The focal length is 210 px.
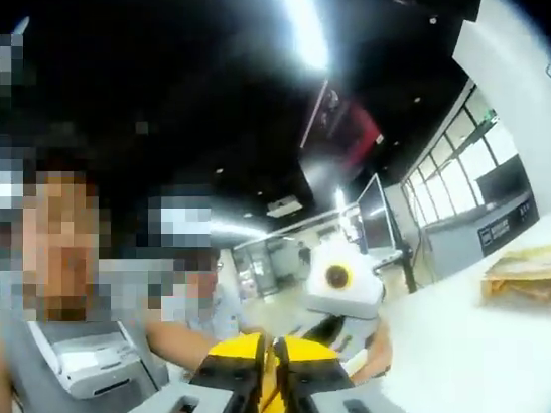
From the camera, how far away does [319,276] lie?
184 millimetres

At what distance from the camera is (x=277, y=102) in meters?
2.145

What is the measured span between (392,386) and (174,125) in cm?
246.6

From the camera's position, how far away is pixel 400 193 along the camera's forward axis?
468.8 cm

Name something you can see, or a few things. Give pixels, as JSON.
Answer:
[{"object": "pouch", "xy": [271, 407]}, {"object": "worktop", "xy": [473, 375]}]

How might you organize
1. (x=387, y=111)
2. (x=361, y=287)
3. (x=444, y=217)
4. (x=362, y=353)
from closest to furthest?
1. (x=362, y=353)
2. (x=361, y=287)
3. (x=387, y=111)
4. (x=444, y=217)

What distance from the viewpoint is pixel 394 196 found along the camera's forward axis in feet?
15.512

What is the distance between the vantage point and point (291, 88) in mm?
1996

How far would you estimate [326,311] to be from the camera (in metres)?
0.178

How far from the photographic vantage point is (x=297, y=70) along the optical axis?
179.6cm

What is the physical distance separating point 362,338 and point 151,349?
1.443 ft

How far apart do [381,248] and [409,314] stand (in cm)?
30.5

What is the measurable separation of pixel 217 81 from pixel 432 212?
499.5cm

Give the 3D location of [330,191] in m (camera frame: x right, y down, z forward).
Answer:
(0.224, -0.062, 0.840)

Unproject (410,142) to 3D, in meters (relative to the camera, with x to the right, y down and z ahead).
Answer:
(2.603, -1.330, 3.396)

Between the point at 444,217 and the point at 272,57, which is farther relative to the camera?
the point at 444,217

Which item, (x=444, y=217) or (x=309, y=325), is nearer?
(x=309, y=325)

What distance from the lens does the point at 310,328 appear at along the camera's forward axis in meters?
0.163
